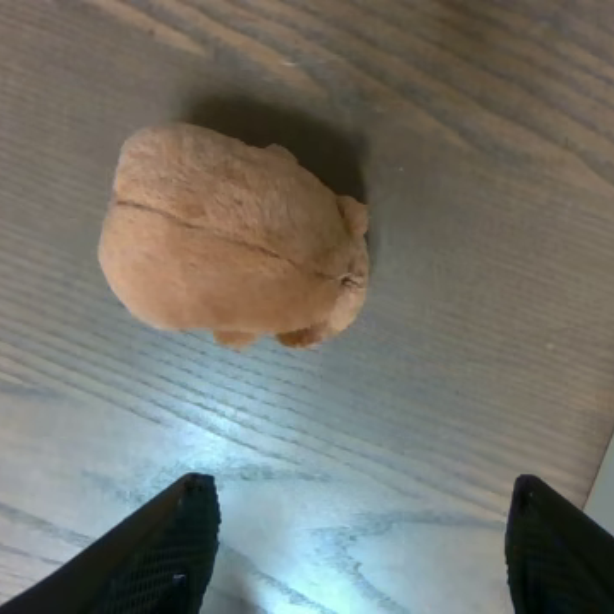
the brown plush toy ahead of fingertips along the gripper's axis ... 10.5 centimetres
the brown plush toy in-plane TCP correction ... left by 3.9 centimetres; up by 0.5 centimetres
